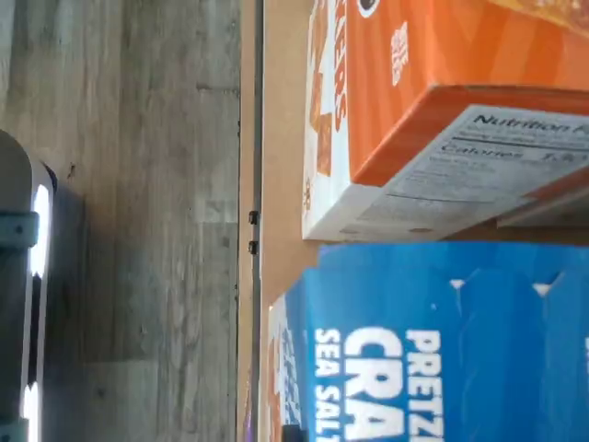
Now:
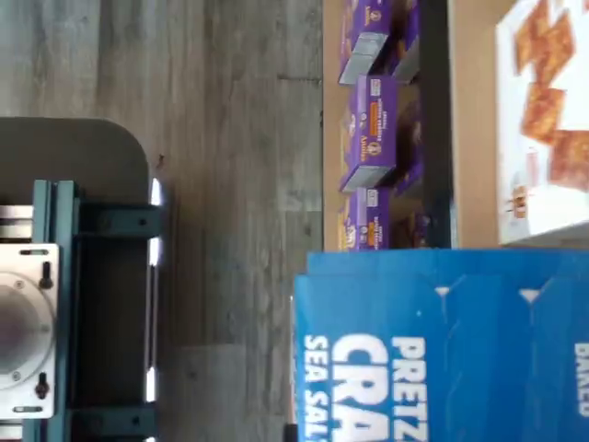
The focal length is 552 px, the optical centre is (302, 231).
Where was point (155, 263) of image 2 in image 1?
[40, 274]
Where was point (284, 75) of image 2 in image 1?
[204, 85]
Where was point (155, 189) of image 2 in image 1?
[41, 196]
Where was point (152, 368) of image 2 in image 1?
[35, 385]
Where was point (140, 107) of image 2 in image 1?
[51, 114]
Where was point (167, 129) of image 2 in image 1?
[79, 137]
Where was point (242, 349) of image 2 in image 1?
[154, 365]
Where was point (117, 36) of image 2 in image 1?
[30, 43]
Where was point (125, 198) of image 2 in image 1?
[5, 205]
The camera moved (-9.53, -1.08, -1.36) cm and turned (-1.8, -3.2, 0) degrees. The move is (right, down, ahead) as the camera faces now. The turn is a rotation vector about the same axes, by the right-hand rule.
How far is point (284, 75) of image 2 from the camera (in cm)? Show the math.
Match in image 1: (204, 85)
Lens distortion: small
Corrected for the turn = (204, 85) rotated by (1.8, 3.2, 0) degrees = (235, 68)
Parallax in x = 235 − 284 = -49 px
Pixels from centre = 235 − 302 = -67 px
Depth = (focal length × move right − pixels from centre × move ahead) / parallax = (552 × (-9.53) − (-67) × (-1.36)) / (-49) = (-5260.56 − 91.12) / (-49) = -5351.68 / (-49) = 109.2 cm
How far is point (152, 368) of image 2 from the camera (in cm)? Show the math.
Match in image 1: (35, 385)
Lens distortion: small
Corrected for the turn = (35, 385) rotated by (1.8, 3.2, 0) degrees = (74, 363)
Parallax in x = 74 − 152 = -78 px
Pixels from centre = 74 − 302 = -228 px
Depth = (focal length × move right − pixels from centre × move ahead) / parallax = (552 × (-9.53) − (-228) × (-1.36)) / (-78) = (-5260.56 − 310.08) / (-78) = -5570.64 / (-78) = 71.4 cm
